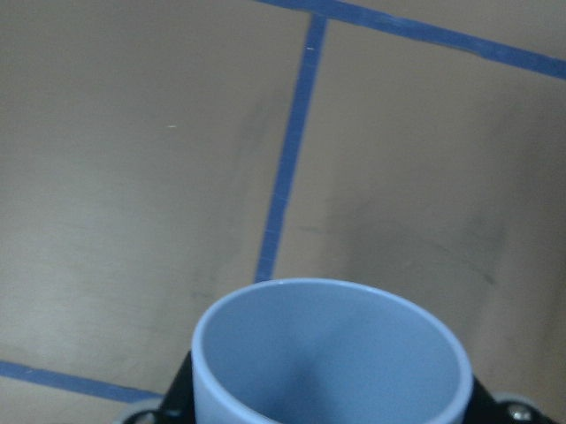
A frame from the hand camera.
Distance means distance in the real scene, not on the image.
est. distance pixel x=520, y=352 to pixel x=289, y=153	18.0 cm
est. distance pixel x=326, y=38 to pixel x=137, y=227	14.6 cm
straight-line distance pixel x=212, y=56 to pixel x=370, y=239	13.3 cm
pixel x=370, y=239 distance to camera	23.3 cm
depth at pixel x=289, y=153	22.7 cm
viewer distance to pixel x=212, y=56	22.0 cm
